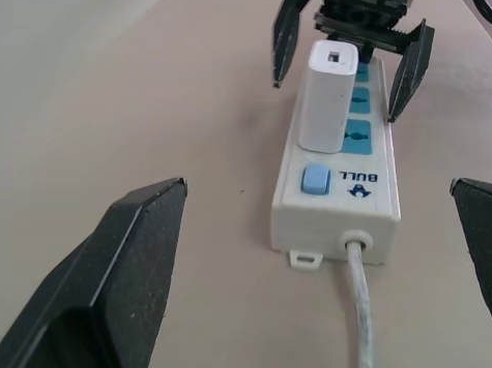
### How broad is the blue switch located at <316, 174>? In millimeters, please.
~12 millimeters

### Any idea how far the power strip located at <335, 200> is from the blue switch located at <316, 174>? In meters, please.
~0.015 meters

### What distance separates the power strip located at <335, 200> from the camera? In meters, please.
~0.180 meters

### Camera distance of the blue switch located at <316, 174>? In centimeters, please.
~18.7 centimeters

